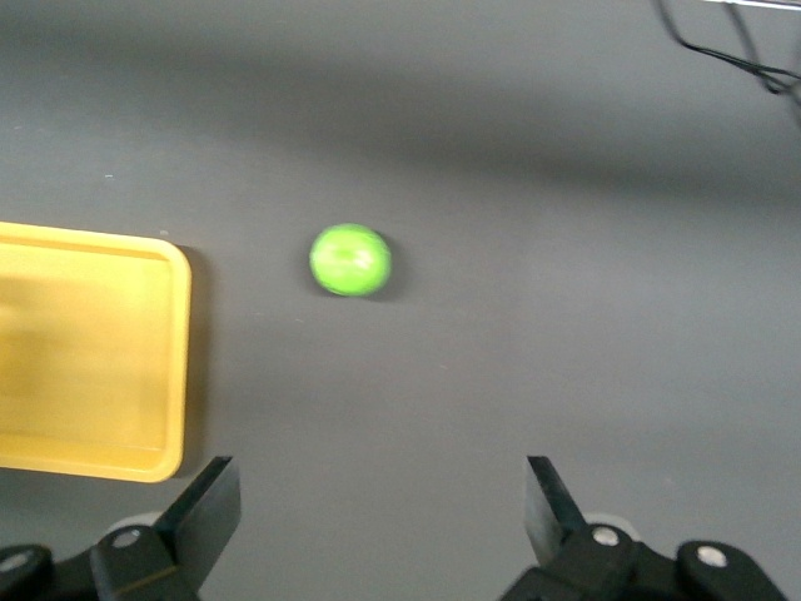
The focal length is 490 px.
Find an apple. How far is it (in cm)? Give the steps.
Pixel: (352, 258)
Endpoints: (309, 259), (392, 259)
Apparent span = 392 - 309 = 83 px
True span ≈ 7.9 cm
Depth = focal length × true span / apparent span = 490 × 7.9 / 83 = 46.6 cm
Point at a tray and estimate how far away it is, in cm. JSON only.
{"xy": [89, 362], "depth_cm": 53.6}
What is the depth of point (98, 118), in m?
0.504
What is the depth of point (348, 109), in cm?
50.2
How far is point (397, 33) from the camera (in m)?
0.492
